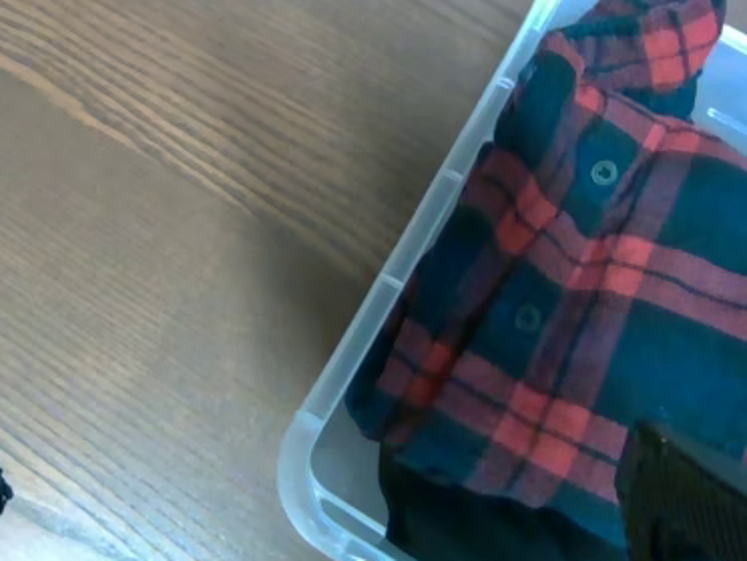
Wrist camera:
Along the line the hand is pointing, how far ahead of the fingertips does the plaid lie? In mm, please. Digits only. 150
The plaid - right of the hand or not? Yes.
